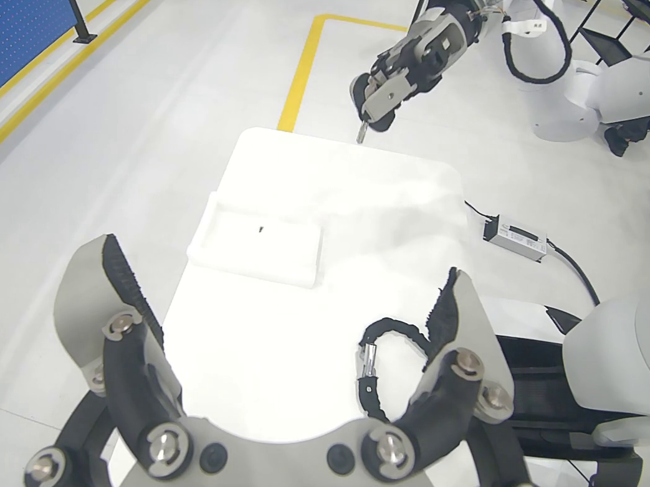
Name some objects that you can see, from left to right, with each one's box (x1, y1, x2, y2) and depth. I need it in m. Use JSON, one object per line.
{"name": "small black part", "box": [199, 442, 228, 474], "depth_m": 0.059}
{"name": "small black part", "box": [327, 443, 355, 476], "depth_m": 0.059}
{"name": "small black part", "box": [358, 376, 389, 423], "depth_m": 0.482}
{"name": "small black part", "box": [394, 350, 480, 472], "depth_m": 0.068}
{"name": "silver power adapter", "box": [483, 215, 548, 262], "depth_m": 1.391}
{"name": "small black part", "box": [483, 218, 499, 241], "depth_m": 1.440}
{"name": "small black part", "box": [545, 306, 581, 335], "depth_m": 0.883}

